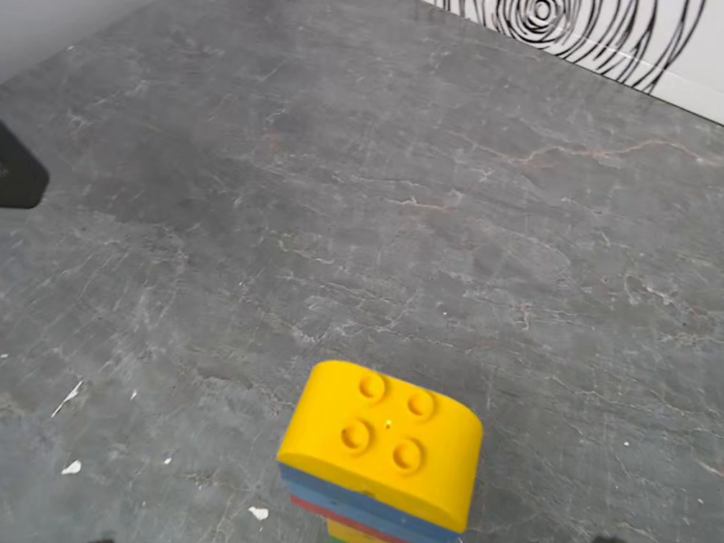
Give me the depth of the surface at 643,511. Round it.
That's 28 cm.
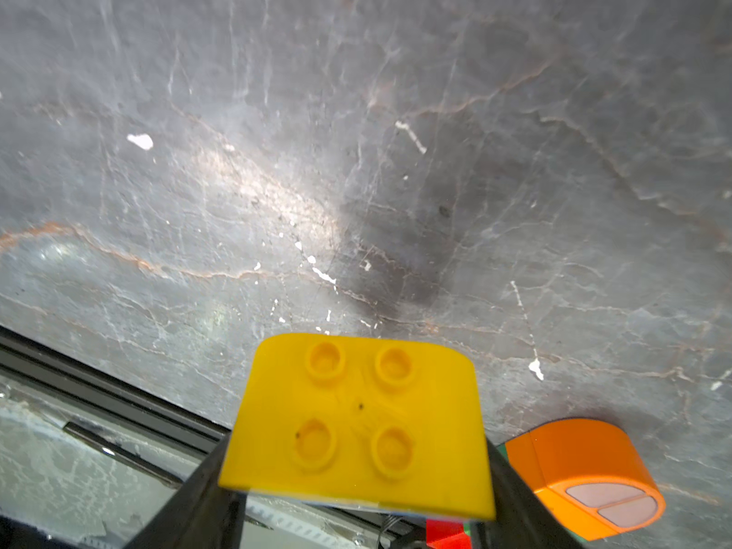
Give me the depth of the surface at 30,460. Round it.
That's 33 cm.
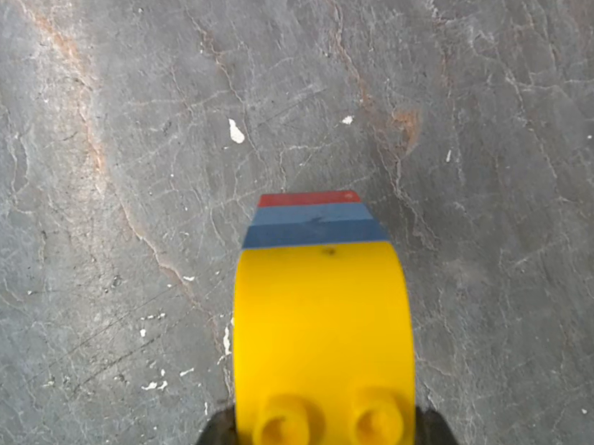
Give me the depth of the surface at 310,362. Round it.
That's 9 cm.
